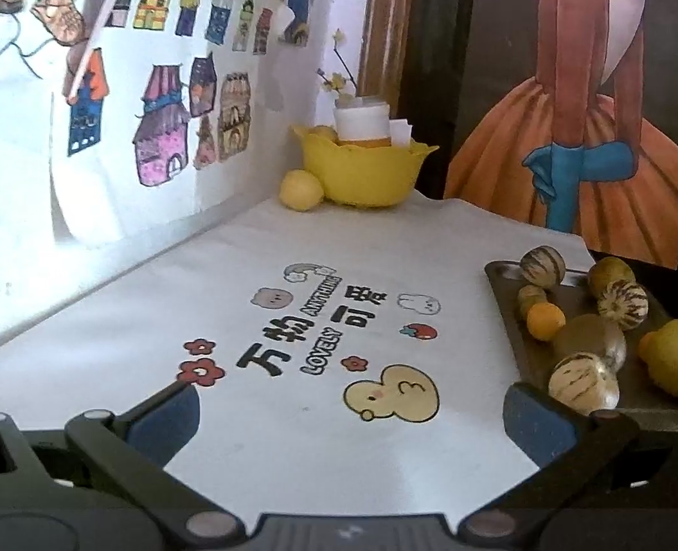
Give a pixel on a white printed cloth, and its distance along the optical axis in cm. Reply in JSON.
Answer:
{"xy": [410, 236], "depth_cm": 60.6}

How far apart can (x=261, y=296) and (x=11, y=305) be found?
209 millimetres

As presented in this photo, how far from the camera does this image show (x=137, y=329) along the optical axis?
32.5 cm

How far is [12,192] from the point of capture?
26.3 cm

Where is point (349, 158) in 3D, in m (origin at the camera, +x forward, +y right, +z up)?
(0.633, 0.014, 0.158)

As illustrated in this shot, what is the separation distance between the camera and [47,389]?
0.797ft

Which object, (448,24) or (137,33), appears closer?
(137,33)

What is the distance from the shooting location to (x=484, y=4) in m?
0.85

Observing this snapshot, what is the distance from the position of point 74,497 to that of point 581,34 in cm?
107.0

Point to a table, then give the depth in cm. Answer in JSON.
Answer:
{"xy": [103, 339], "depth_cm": 30.5}

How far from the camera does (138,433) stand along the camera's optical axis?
0.10 meters

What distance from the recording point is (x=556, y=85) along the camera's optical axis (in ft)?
2.85

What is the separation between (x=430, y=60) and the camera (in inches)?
36.33

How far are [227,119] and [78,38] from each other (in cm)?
24.4

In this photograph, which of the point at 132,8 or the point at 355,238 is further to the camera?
the point at 355,238

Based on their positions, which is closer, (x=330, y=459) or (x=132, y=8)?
(x=330, y=459)

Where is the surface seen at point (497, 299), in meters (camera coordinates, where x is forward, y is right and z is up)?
(0.429, 0.148, -0.023)

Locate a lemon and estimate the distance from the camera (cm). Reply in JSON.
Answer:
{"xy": [302, 190], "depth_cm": 63.5}

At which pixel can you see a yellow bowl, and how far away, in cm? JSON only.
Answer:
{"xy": [360, 171], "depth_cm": 64.2}

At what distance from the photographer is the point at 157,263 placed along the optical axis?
0.43 meters

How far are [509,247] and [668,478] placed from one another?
1.926ft
